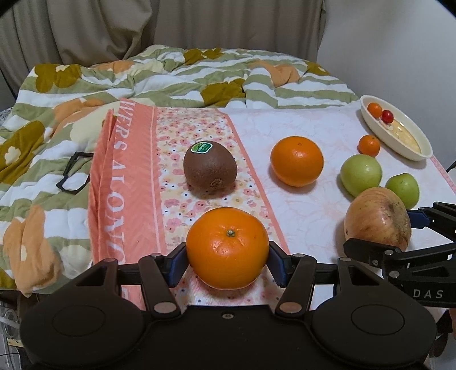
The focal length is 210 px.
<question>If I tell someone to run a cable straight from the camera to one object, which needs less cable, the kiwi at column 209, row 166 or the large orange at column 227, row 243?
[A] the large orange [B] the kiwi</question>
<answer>[A] the large orange</answer>
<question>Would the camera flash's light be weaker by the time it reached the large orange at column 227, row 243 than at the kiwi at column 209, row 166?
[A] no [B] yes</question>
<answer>[A] no</answer>
